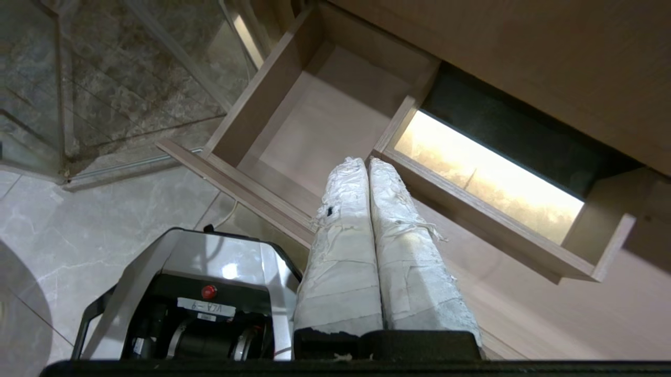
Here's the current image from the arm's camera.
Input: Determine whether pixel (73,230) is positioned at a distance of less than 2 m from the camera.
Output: yes
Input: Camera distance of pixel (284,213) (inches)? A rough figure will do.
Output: 22 in
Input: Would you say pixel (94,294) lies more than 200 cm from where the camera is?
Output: no
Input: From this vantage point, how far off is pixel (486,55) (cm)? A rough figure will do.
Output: 48 cm
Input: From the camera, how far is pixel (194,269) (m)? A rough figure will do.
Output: 0.71 m
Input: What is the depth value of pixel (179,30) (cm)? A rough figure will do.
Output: 58 cm
